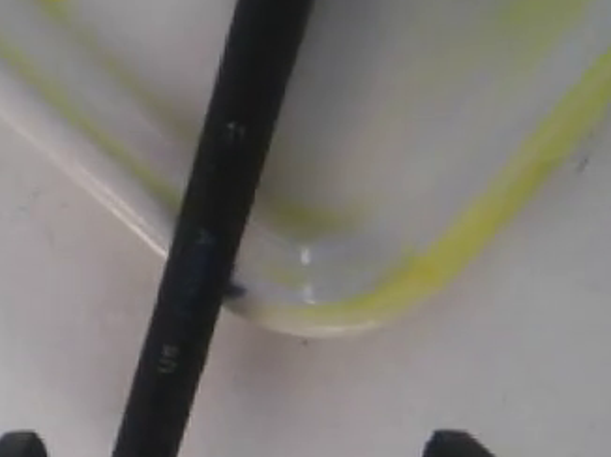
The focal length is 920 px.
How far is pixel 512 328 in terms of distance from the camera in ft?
0.595

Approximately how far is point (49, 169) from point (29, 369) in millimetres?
39

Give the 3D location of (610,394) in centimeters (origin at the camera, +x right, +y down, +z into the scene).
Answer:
(5.8, 3.2, 18.3)

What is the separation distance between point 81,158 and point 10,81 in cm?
1.9

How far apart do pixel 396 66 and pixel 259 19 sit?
0.101 ft

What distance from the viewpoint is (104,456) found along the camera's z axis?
0.175m

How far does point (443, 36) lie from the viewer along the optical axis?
0.178m

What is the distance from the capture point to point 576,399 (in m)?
0.182

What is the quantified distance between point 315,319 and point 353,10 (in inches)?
2.31

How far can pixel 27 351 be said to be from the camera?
0.173 meters

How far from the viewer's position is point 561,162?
18.3 centimetres

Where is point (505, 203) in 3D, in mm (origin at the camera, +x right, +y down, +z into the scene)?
(37, -5, 175)

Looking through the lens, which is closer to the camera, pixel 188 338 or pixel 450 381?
pixel 188 338

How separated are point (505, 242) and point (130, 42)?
81 millimetres

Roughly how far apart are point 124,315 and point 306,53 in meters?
0.061

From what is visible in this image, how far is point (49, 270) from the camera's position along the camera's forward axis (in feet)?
0.570

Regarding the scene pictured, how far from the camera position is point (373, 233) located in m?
0.177

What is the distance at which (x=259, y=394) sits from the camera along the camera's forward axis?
0.177 metres

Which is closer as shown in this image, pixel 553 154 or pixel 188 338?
pixel 188 338

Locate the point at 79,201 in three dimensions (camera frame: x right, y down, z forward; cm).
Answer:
(-4.3, -0.5, 17.4)

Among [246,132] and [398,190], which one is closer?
[246,132]
